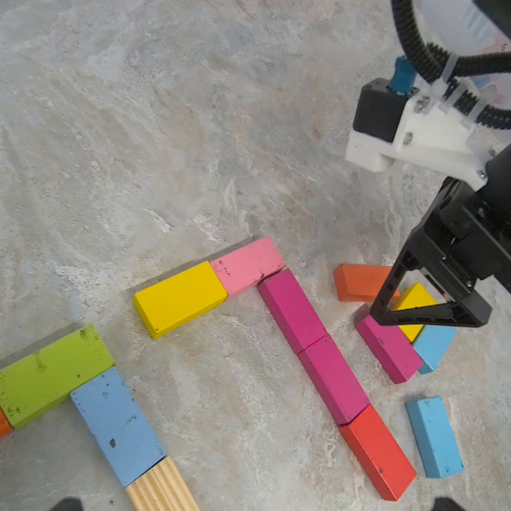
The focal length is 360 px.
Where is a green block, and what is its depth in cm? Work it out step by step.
Pixel: (34, 385)
Edge pixels: (38, 350), (65, 398)
Size in pixels = sqrt((65 - 38)**2 + (398 - 350)**2) = 55 px
Physical size ~ 3.0 cm
Depth = focal length * physical size / size in pixels = 360 * 3.0 / 55 = 19.6 cm
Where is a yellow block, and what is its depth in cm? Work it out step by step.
Pixel: (178, 299)
Edge pixels: (142, 318), (218, 278)
Size in pixels = sqrt((218 - 142)**2 + (318 - 278)**2) = 86 px
Physical size ~ 5.8 cm
Depth = focal length * physical size / size in pixels = 360 * 5.8 / 86 = 24.3 cm
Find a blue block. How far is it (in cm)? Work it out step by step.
Pixel: (113, 416)
Edge pixels: (91, 379), (145, 471)
Size in pixels = sqrt((145 - 91)**2 + (471 - 379)**2) = 107 px
Physical size ~ 5.8 cm
Depth = focal length * physical size / size in pixels = 360 * 5.8 / 107 = 19.5 cm
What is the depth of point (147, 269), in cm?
26.0
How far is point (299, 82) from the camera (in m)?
0.40
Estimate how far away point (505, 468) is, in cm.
31.8
